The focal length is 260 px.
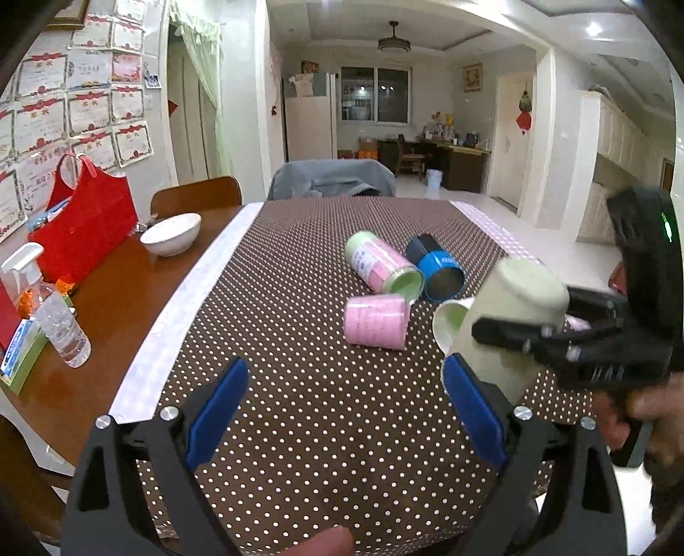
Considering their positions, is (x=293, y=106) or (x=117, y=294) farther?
(x=293, y=106)

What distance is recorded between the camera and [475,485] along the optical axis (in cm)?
16.1

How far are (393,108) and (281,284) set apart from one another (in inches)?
202.37

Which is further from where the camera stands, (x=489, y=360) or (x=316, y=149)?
(x=316, y=149)

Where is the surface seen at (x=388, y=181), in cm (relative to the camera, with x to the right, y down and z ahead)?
(18.0, -42.6, 100.1)

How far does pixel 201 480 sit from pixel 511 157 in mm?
4474

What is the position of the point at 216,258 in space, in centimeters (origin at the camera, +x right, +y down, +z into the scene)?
(-26.2, -5.6, 49.7)

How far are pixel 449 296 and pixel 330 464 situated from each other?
11.32 inches

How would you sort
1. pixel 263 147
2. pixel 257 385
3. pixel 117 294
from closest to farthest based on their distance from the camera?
pixel 257 385, pixel 117 294, pixel 263 147

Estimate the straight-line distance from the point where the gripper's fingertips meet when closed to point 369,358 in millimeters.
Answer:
175

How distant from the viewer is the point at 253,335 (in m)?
0.326

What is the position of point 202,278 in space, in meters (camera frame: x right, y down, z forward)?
(-0.262, -0.014, 0.438)

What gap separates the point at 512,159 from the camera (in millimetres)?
3043

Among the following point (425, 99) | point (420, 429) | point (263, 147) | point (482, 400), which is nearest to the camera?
point (482, 400)

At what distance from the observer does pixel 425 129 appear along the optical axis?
429.8cm

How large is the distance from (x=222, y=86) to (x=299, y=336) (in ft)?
8.055

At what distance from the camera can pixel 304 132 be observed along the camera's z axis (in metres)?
3.331

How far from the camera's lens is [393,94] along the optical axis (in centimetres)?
397.2

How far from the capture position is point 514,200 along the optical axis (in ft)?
10.625

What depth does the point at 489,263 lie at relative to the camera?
473 millimetres

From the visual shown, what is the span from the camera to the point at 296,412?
0.238 metres

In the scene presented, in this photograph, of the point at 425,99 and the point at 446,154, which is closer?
the point at 446,154

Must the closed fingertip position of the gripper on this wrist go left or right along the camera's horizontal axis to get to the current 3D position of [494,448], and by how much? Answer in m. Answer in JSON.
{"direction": "right", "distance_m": 0.047}

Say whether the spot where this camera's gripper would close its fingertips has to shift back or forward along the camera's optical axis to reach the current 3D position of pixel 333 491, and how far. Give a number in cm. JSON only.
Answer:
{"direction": "forward", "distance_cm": 4.1}

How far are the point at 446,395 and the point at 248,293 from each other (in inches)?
12.59

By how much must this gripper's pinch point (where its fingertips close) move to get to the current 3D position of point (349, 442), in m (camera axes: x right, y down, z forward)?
(0.006, 0.109, 0.082)

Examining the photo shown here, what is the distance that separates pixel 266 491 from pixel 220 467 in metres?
0.051
